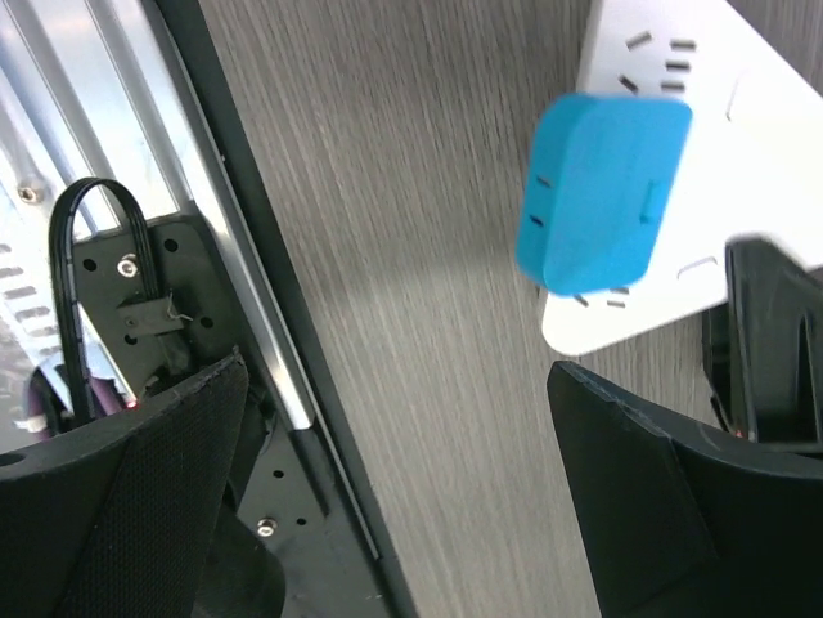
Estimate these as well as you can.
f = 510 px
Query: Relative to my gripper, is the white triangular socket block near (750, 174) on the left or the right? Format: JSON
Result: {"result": "right"}
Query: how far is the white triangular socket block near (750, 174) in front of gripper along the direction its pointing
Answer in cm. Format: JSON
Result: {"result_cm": 6.6}
